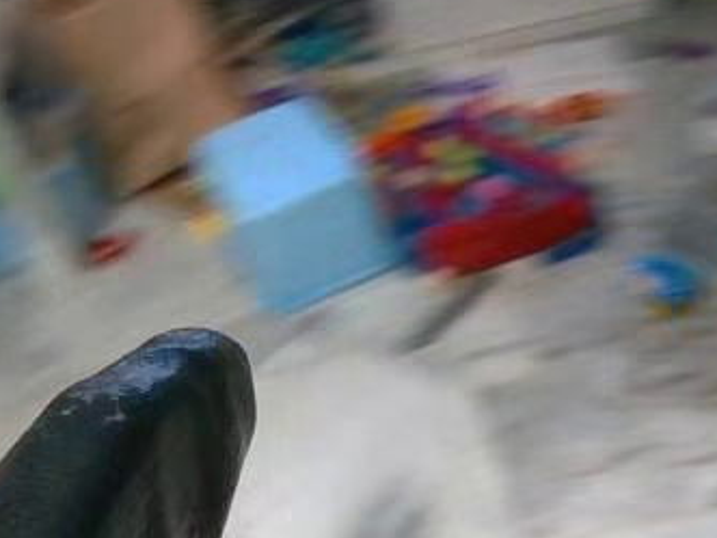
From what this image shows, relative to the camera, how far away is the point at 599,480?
987 millimetres

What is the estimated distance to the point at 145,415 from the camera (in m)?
0.077

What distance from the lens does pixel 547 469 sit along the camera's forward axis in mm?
1011

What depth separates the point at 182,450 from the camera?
83 mm

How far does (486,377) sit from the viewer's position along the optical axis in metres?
1.138

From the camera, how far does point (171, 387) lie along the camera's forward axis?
8.3 cm

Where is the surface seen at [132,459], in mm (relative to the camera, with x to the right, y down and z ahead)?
(-18, 15, 72)

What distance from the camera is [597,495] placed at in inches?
38.34

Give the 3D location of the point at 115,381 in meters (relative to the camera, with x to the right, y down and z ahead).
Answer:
(-0.022, 0.010, 0.083)

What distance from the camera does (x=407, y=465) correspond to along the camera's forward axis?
1056 mm

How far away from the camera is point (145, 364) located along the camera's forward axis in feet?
0.286
